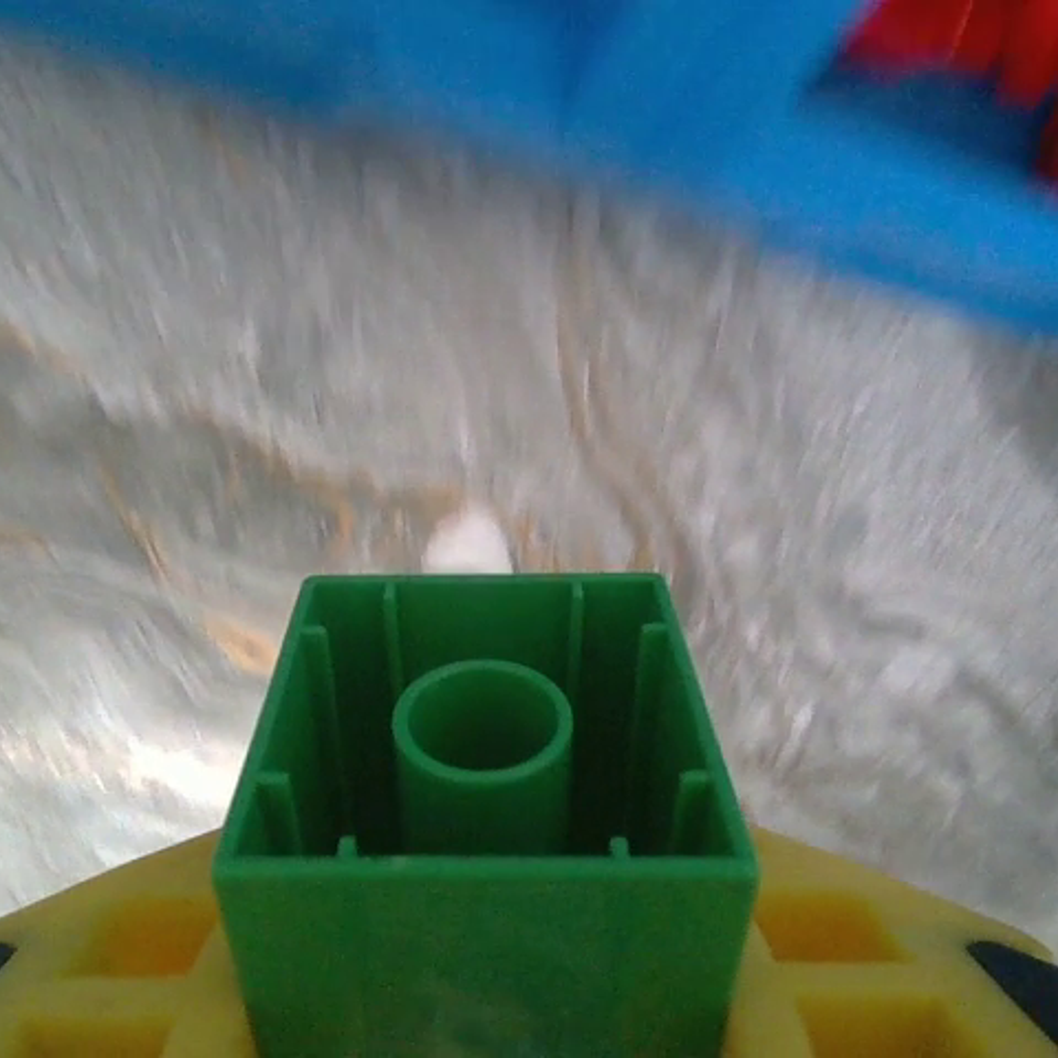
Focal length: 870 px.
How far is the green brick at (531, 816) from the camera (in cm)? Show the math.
True size ≈ 3.4 cm
Edge pixels: (228, 816), (739, 816)
Size in pixels = 739 − 228 = 511 px
Depth = focal length × true size ÷ size in pixels = 870 × 3.4 ÷ 511 = 5.8 cm
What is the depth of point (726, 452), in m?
0.203
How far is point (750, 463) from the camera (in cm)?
20.5
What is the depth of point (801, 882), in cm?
6.9
